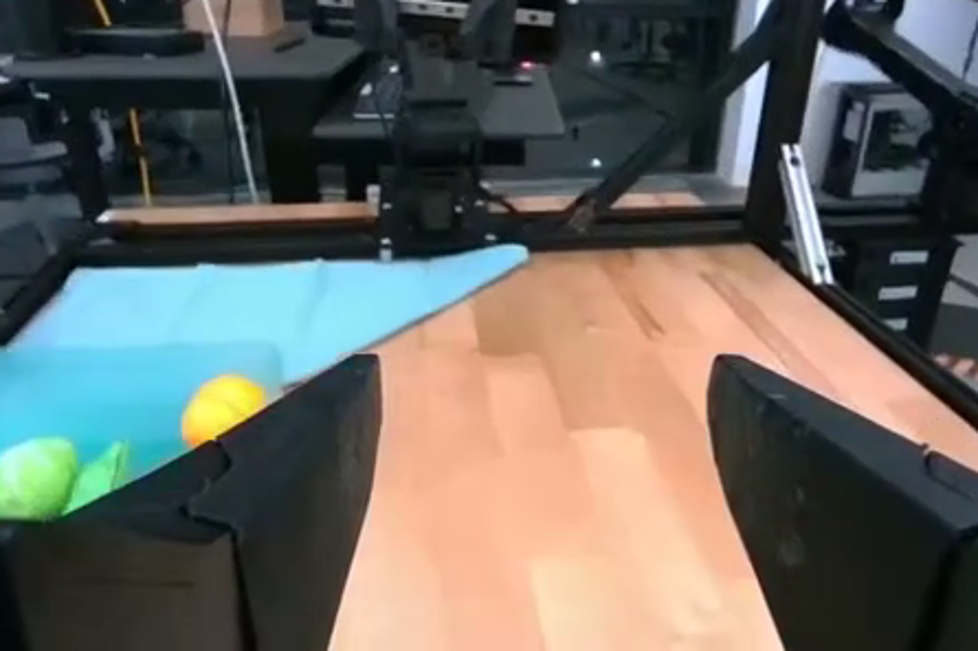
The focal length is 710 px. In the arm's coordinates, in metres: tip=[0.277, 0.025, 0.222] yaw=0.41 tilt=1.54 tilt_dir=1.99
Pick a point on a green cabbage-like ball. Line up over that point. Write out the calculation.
Green cabbage-like ball: at (25, 482)
Going straight down, the gripper lands: below the picture
Offset right in the picture ≈ -0.253 m
Offset up in the picture ≈ 0.204 m
Picture right, in the arm's axes = (cos(yaw), sin(yaw)) = (cos(0.41), sin(0.41)) = (0.917, 0.399)
Picture up, in the arm's axes = (-sin(yaw), cos(yaw)) = (-0.399, 0.917)
Move = offset right * picture right + offset up * picture up = -0.253 * (0.917, 0.399) + 0.204 * (-0.399, 0.917) = (-0.313, 0.086) m
Target = tip + move = (0.277, 0.025) + (-0.313, 0.086) = (-0.036, 0.111) m
Distance to move = sqrt((-0.313)^2 + 0.086^2) = 0.325 m
Lined up before the move (within 0.02 m)? 0.325 >= 0.02, so no
